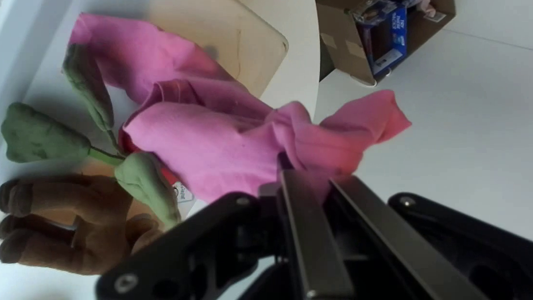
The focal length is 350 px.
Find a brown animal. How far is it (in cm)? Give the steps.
Location: (85, 250)
Edge pixels: (79, 174), (79, 273)
Apparent size = 273 - 174 = 99 px
True size ≈ 10.2 cm
Distance = focal length × true size / apparent size = 350 × 10.2 / 99 = 36.1 cm
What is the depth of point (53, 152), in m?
0.332
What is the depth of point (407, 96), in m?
1.355
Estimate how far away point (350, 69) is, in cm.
158.7
